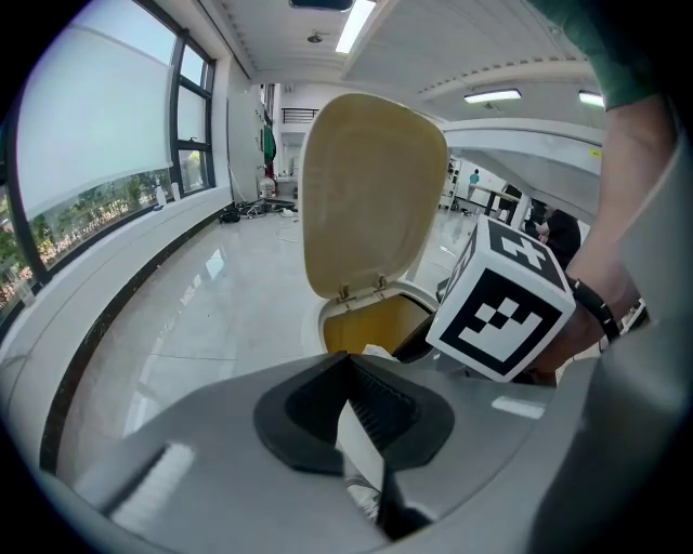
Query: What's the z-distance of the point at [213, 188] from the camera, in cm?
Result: Roughly 193.4 centimeters from the viewpoint.
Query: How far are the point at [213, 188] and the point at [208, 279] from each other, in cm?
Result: The distance is about 209.8 centimeters.
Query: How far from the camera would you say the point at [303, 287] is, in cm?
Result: Its depth is about 88.2 centimeters.
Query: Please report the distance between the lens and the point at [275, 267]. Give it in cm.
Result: 100.9 centimeters, roughly.
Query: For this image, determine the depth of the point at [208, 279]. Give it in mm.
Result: Somewhere near 838 millimeters.
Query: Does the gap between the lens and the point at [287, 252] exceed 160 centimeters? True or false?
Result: false
